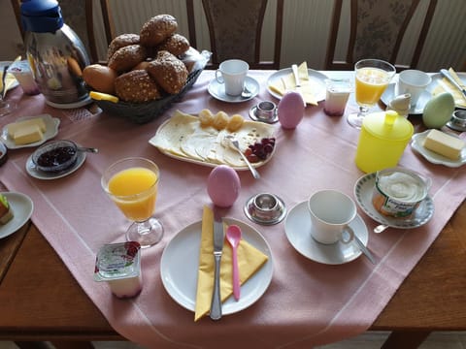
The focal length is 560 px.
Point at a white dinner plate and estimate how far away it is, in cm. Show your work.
Position in the image: (189, 266)
Edges: (160, 265), (273, 272)
Size in the image = √((273 - 160)² + (272 - 265)²) = 113 px
True size ≈ 18.8 cm
Depth = focal length · true size / size in the image = 560 · 18.8 / 113 = 93.2 cm
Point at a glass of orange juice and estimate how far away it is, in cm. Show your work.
Position in the image: (135, 197)
Edges: (124, 159), (149, 245)
Size in the image = √((149 - 124)² + (245 - 159)²) = 90 px
True size ≈ 16.1 cm
Depth = focal length · true size / size in the image = 560 · 16.1 / 90 = 100.2 cm
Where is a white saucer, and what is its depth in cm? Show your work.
Position in the image: (320, 249)
Edges: (284, 226), (361, 252)
Size in the image = √((361 - 284)² + (252 - 226)²) = 81 px
True size ≈ 14.1 cm
Depth = focal length · true size / size in the image = 560 · 14.1 / 81 = 97.5 cm
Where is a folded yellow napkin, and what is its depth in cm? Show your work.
Position in the image: (208, 266)
Edges: (198, 319), (225, 225)
Size in the image = √((225 - 198)² + (319 - 225)²) = 98 px
True size ≈ 16.4 cm
Depth = focal length · true size / size in the image = 560 · 16.4 / 98 = 93.7 cm
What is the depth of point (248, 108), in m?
1.324
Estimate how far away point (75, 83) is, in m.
1.312
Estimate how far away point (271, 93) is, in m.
1.363
